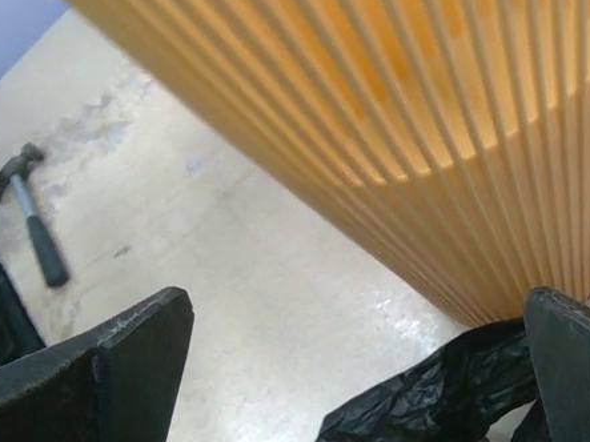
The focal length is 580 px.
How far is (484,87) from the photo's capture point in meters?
0.130

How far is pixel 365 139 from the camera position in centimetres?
13.6

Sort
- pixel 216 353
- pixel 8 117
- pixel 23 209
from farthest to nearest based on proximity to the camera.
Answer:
pixel 8 117, pixel 23 209, pixel 216 353

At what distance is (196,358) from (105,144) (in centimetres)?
24.5

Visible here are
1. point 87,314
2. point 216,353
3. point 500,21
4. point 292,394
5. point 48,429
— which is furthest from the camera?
point 87,314

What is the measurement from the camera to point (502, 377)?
24.0cm

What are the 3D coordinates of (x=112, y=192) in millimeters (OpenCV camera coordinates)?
(-154, -24, 515)

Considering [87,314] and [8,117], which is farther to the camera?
[8,117]

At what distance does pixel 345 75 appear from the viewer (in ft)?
0.393

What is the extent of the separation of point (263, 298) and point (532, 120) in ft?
0.896

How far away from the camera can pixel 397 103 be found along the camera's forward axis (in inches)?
5.02

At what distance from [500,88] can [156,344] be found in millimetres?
97

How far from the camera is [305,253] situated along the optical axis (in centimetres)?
39.2

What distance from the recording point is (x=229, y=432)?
361 millimetres

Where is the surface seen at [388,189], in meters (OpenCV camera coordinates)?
(0.025, -0.008, 0.154)

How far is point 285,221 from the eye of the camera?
0.412 meters

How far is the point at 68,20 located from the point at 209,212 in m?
0.372

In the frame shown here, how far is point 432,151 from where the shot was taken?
5.60 inches

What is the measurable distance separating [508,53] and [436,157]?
3.1 centimetres

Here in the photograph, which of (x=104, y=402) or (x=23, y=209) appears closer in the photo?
(x=104, y=402)

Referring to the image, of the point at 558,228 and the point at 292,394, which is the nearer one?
the point at 558,228

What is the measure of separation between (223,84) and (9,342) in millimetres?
425

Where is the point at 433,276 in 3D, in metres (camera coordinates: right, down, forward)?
(0.054, 0.022, 0.221)
